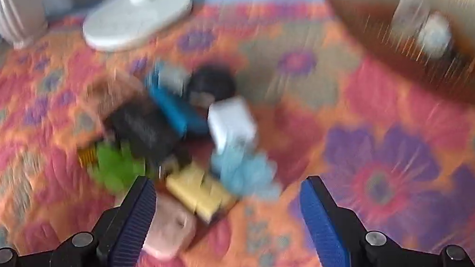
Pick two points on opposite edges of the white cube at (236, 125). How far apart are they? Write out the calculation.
Actual span ≈ 2.9 cm
Endpoints: (210, 133), (254, 121)
Span in the image = √((254 - 210)² + (133 - 121)²) = 46 px
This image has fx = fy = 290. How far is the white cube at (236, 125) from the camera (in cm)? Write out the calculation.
Depth = focal length · actual span / span in the image = 290 · 2.9 / 46 = 18.3 cm
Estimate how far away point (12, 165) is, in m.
0.210
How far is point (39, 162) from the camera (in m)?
0.210
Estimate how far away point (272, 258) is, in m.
0.142
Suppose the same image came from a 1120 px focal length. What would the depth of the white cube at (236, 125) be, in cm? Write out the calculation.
Depth = focal length · actual span / span in the image = 1120 · 2.9 / 46 = 70.6 cm
